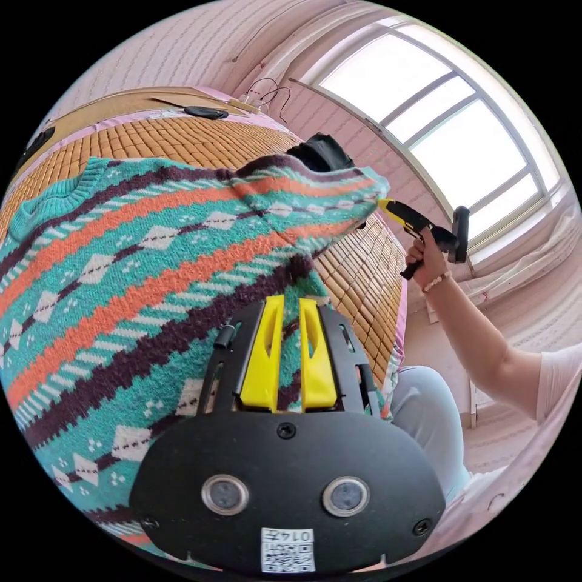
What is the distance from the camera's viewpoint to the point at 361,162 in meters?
1.190

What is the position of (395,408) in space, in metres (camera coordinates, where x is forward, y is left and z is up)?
(0.302, -0.237, -0.260)

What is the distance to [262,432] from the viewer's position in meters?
0.045

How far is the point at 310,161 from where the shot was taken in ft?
1.443

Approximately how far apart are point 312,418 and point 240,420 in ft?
0.081

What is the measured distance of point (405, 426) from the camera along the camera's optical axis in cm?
26.7

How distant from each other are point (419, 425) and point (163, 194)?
0.636 meters

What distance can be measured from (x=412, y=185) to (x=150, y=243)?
1789mm

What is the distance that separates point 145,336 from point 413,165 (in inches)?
73.66

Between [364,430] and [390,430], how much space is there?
0.43 inches

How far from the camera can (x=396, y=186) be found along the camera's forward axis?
46.01 inches

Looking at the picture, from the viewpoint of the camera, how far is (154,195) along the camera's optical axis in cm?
16.2

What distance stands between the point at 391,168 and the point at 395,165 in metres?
0.043

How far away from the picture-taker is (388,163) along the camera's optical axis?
3.571ft

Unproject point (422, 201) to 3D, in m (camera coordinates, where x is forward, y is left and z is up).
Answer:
(1.115, -1.158, 0.845)

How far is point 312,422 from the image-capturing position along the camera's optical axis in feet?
0.157

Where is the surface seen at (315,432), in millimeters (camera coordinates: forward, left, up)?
(45, -7, -44)

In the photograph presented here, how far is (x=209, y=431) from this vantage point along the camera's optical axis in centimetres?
4.3
